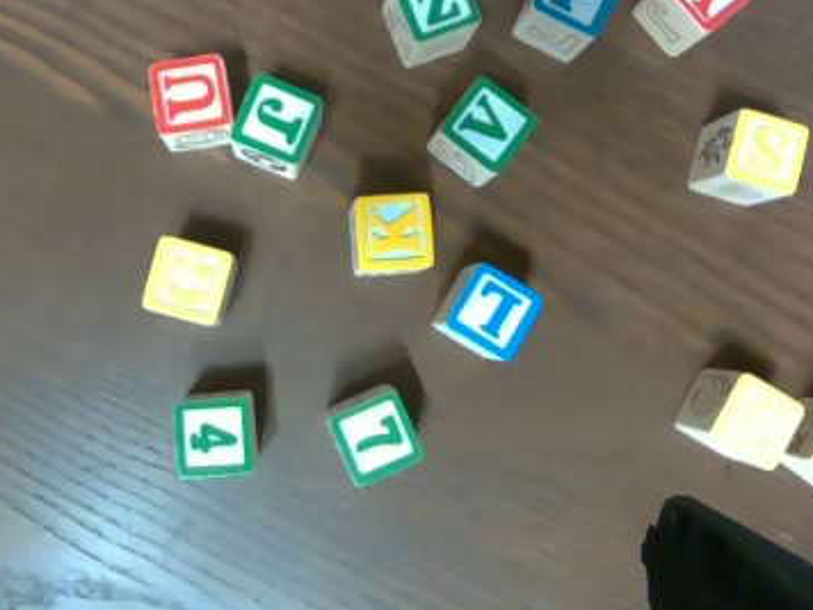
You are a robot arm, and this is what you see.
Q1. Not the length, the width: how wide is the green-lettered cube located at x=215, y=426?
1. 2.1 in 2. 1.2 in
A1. 2

